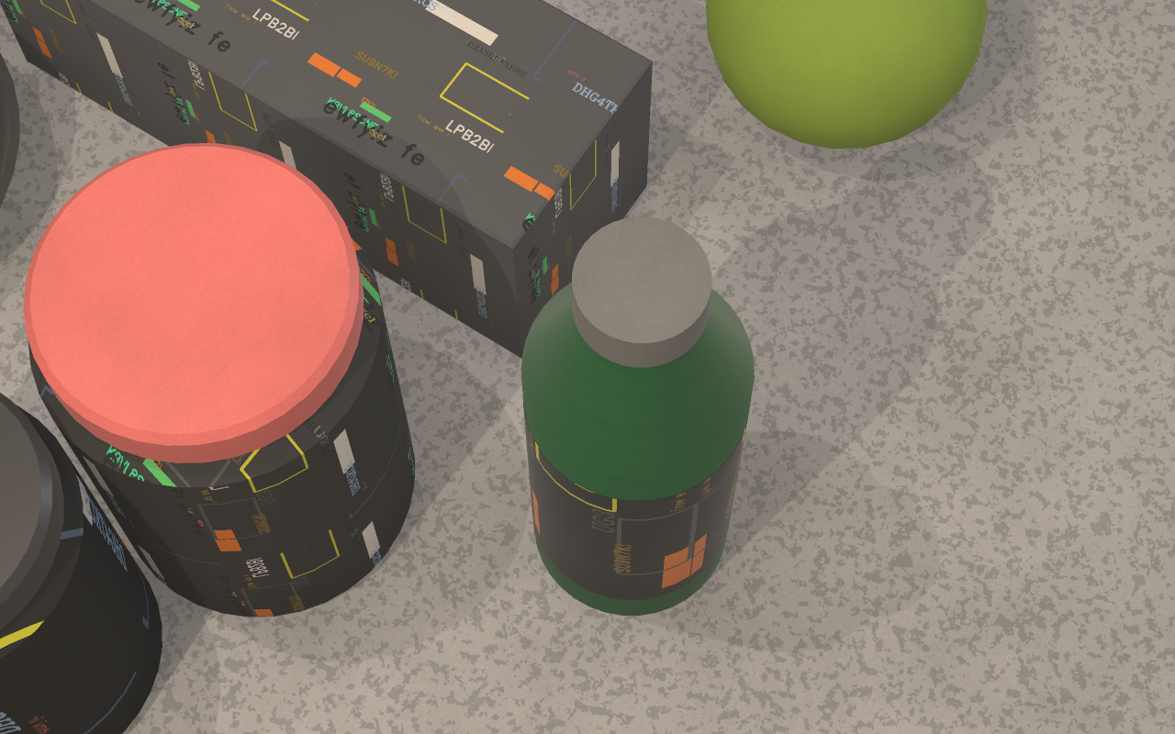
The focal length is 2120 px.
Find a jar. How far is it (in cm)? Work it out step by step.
Pixel: (224, 375)
Opposite edges: (84, 469), (377, 285)
Size in pixels = √((377 - 84)² + (469 - 285)²) = 346 px
Physical size ≈ 8.2 cm
Depth = focal length × physical size / size in pixels = 2120 × 8.2 / 346 = 50.2 cm
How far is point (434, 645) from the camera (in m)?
0.586
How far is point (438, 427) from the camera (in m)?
0.611
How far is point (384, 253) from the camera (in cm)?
61.4
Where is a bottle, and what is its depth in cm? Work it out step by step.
Pixel: (635, 419)
Opposite edges: (524, 416), (747, 416)
Size in pixels = 747 - 524 = 223 px
Physical size ≈ 5.2 cm
Depth = focal length × physical size / size in pixels = 2120 × 5.2 / 223 = 49.4 cm
